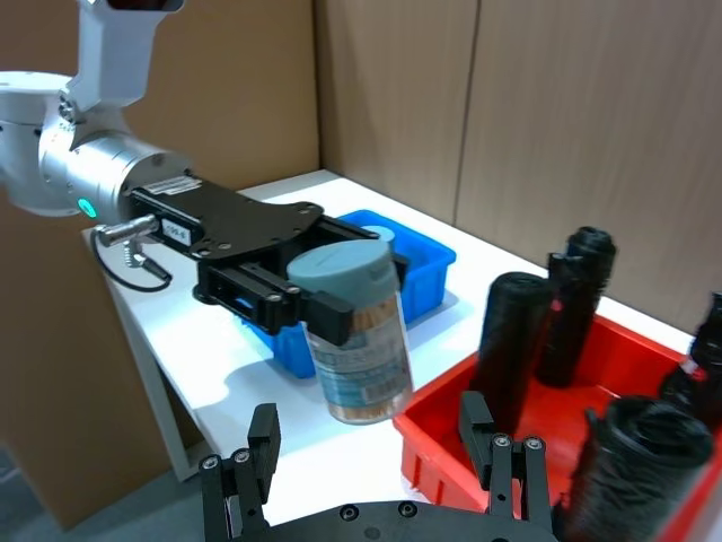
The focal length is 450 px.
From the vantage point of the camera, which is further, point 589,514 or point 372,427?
point 372,427

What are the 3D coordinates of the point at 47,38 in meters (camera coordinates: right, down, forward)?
(-0.437, -0.327, 0.620)

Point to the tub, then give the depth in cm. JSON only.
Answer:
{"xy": [367, 367], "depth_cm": 20.4}

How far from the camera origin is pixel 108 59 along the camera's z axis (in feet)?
0.738

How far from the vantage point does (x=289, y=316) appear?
190mm

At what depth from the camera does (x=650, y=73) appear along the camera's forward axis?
46.7cm

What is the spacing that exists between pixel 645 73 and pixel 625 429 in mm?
428

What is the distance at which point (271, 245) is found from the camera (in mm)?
211

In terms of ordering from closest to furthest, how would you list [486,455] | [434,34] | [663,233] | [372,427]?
[486,455] < [372,427] < [663,233] < [434,34]

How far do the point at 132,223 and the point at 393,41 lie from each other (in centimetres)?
62.9

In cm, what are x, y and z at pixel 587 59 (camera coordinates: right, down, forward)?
(26.5, -24.6, 51.0)

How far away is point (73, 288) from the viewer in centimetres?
75.4

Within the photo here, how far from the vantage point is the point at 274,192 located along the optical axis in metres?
0.877

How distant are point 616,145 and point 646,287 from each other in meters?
0.177

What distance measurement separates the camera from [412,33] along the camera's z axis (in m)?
0.685

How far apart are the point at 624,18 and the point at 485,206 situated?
11.41 inches

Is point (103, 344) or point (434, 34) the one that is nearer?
point (434, 34)

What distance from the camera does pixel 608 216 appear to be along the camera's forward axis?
549 mm
